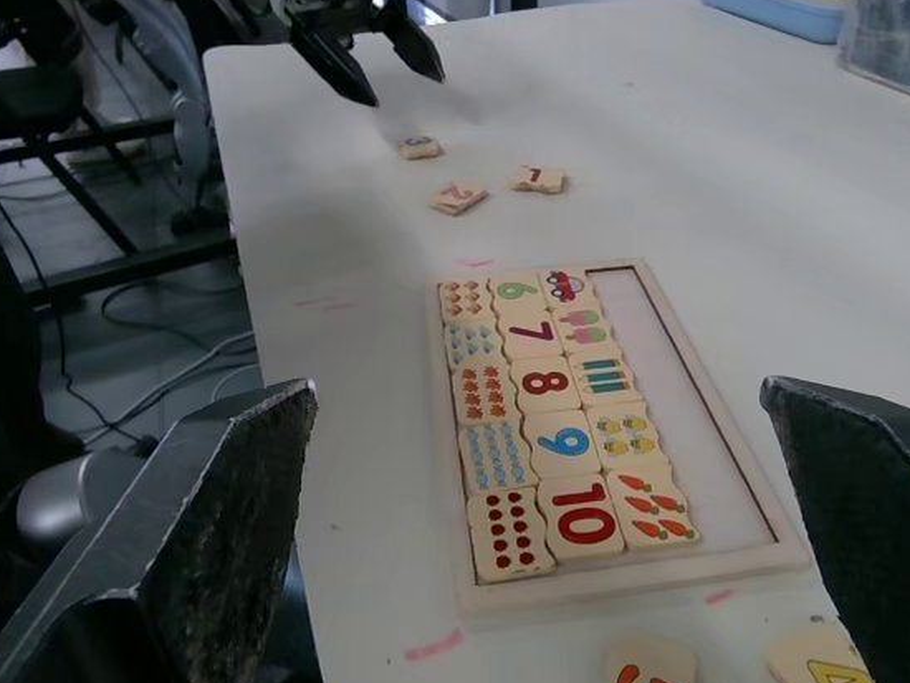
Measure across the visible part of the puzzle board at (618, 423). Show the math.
True size ≈ 12.8 cm
Opposite edges: (437, 449), (726, 408)
Size in the image = √((726 - 437)² + (449 - 408)²) = 292 px
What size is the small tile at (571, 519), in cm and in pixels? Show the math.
True size ≈ 2.6 cm
Opposite edges: (548, 525), (612, 509)
Size in the image = √((612 - 548)² + (525 - 509)²) = 66 px
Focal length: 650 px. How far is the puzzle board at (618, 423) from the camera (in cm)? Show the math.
Distance = focal length × true size / size in the image = 650 × 12.8 / 292 = 28.5 cm
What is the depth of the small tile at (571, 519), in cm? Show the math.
Distance = focal length × true size / size in the image = 650 × 2.6 / 66 = 25.6 cm
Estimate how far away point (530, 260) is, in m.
0.381
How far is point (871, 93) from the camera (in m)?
0.552
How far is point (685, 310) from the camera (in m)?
0.339
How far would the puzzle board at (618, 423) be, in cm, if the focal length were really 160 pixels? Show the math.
Distance = focal length × true size / size in the image = 160 × 12.8 / 292 = 7.0 cm
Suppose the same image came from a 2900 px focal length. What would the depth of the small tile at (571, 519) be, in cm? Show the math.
Distance = focal length × true size / size in the image = 2900 × 2.6 / 66 = 114.2 cm
